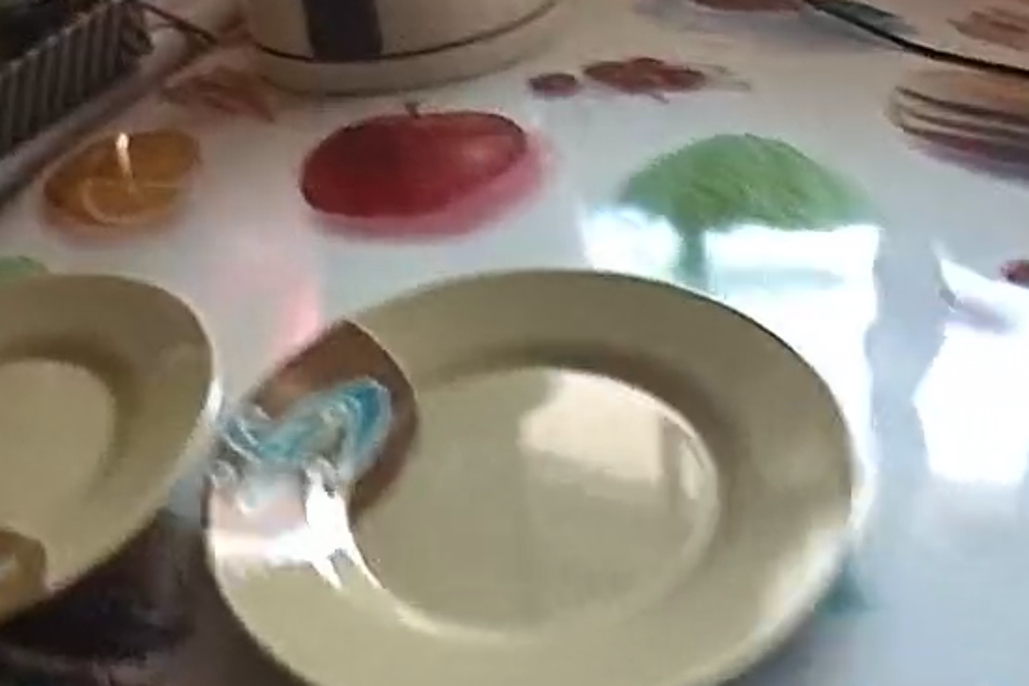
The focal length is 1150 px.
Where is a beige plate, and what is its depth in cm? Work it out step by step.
Position in the image: (521, 503)
Endpoints: (208, 502), (857, 502)
Apparent span = 857 - 208 = 649 px
Physical span ~ 14.5 cm
Depth = focal length * physical span / apparent span = 1150 * 14.5 / 649 = 25.7 cm
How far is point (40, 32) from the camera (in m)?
0.526
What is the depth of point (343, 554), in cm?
25.4
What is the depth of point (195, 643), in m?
0.253
